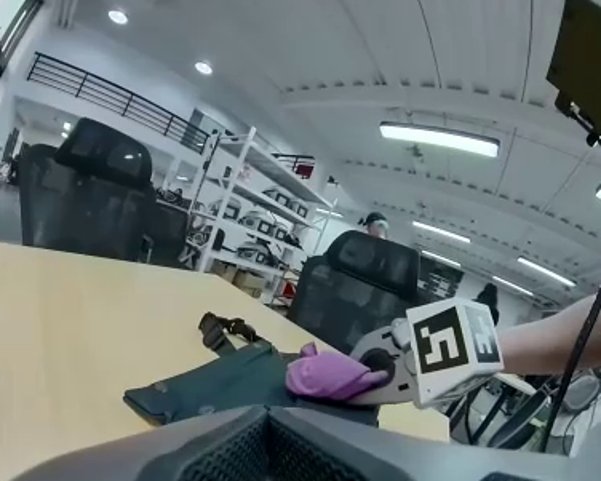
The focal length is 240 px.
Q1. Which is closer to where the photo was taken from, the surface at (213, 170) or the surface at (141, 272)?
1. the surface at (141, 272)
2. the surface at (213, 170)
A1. 1

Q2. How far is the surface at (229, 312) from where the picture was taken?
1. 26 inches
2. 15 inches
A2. 1

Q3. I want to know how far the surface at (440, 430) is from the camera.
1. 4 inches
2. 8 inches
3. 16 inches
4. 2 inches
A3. 3

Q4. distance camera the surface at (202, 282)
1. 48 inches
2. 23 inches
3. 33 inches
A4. 3

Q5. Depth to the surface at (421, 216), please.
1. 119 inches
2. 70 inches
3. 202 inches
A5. 3

